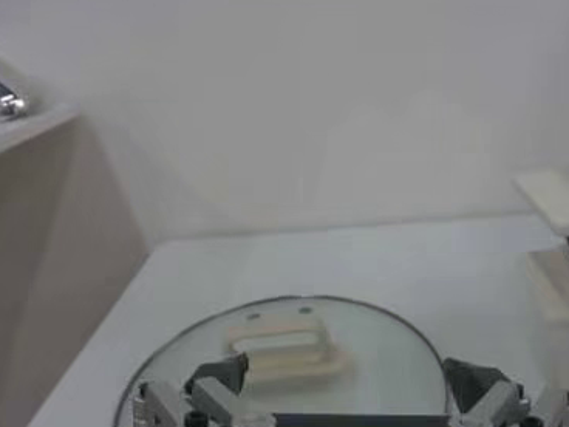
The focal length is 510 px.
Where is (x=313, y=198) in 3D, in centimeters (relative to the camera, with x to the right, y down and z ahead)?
(4.1, -2.0, 71.0)

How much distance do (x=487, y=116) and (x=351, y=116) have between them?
6.88 inches

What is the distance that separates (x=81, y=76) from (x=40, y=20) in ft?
0.24

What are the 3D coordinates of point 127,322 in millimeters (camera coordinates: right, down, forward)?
(-169, 119, 563)

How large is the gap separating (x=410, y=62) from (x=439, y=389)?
39.9 cm

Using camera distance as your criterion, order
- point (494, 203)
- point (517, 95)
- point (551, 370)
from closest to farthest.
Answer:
point (551, 370)
point (517, 95)
point (494, 203)

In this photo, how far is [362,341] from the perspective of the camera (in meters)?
0.47

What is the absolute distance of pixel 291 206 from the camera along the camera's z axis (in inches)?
28.28

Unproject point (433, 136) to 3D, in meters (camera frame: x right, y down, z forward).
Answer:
(0.196, -0.100, 0.659)

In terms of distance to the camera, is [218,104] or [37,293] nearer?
[218,104]

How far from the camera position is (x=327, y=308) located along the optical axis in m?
0.53

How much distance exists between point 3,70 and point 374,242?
503mm

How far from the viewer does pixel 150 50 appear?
656 mm

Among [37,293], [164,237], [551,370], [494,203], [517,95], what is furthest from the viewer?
[37,293]

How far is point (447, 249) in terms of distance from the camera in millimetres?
615

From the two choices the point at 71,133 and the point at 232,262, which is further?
the point at 71,133

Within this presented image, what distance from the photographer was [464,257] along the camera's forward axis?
594mm

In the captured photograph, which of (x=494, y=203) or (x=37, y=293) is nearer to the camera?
(x=494, y=203)

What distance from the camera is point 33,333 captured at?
2.775 feet

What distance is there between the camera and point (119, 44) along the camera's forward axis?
65.7cm

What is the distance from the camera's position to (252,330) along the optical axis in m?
0.41

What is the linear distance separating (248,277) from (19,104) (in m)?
0.34

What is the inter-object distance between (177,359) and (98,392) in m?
0.07
